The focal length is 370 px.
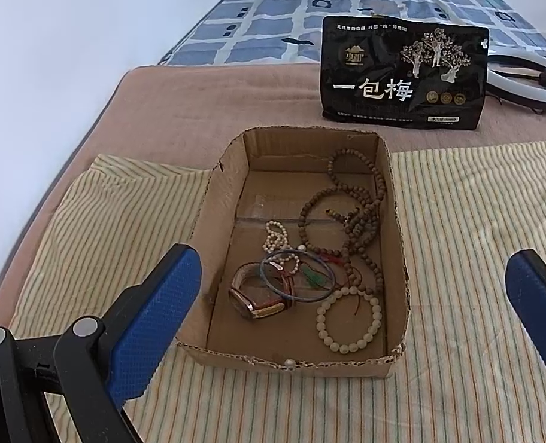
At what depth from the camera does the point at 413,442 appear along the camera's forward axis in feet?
0.783

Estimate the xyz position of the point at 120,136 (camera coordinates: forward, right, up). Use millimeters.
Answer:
(535, -244, 119)

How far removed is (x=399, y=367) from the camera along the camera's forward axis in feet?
0.923

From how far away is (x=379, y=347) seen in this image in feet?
0.949

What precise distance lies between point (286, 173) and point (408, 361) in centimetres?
25.8

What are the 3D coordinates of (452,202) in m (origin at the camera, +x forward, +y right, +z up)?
(0.385, 0.203, 0.016)

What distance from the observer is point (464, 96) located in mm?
433

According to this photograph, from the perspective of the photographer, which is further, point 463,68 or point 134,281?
point 463,68

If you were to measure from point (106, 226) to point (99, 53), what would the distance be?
0.340 metres

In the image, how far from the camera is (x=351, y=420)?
26.0 cm

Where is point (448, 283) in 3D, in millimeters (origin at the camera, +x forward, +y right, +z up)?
(322, 163, -65)

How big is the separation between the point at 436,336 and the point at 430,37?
37.1cm

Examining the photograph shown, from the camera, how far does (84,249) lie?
0.394m

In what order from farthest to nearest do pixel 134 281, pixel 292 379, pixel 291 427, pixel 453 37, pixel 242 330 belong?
pixel 453 37 > pixel 134 281 > pixel 242 330 > pixel 292 379 > pixel 291 427

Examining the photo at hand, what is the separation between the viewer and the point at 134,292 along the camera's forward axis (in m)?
0.097

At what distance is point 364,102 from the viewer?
1.579 feet

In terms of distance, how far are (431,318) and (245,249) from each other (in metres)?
0.192

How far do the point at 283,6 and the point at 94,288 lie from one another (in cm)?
90.8

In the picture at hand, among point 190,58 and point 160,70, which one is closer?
point 160,70

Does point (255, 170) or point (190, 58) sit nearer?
point (255, 170)

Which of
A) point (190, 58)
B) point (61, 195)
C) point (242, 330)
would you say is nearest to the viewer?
point (242, 330)

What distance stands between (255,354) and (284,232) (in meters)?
0.134

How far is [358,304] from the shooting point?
31.7 centimetres
